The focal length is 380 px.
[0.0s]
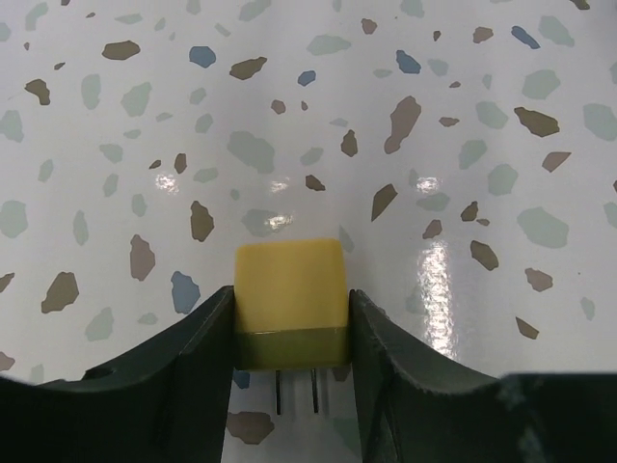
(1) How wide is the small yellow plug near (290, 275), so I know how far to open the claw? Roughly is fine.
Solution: 4 cm
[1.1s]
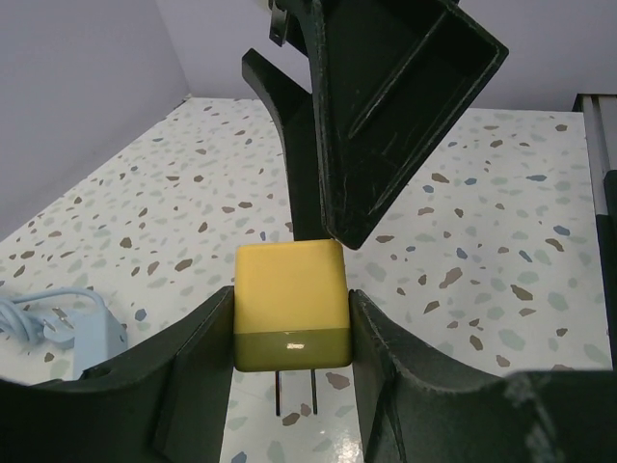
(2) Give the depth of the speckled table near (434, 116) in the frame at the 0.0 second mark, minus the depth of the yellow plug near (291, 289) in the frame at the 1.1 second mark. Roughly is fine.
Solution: 4 cm
